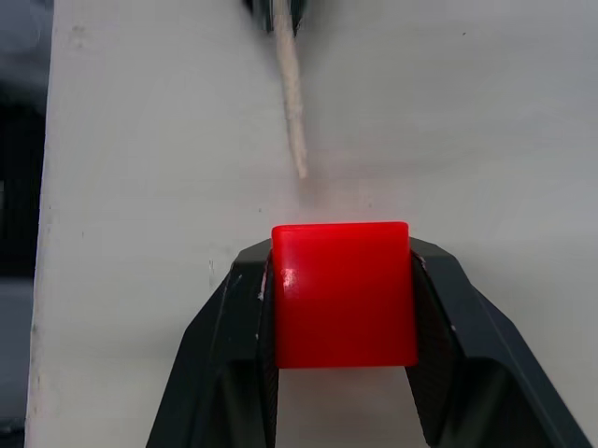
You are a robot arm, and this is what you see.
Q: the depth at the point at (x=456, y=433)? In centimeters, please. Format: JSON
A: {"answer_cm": 6.5}
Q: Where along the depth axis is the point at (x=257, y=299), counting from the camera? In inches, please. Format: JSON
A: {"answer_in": 2.7}
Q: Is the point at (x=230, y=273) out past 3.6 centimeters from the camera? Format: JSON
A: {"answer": true}
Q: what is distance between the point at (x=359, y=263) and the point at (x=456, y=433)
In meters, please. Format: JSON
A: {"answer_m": 0.035}
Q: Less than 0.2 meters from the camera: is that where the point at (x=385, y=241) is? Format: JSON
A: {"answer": true}
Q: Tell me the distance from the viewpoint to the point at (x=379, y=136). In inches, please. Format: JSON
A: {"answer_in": 4.3}
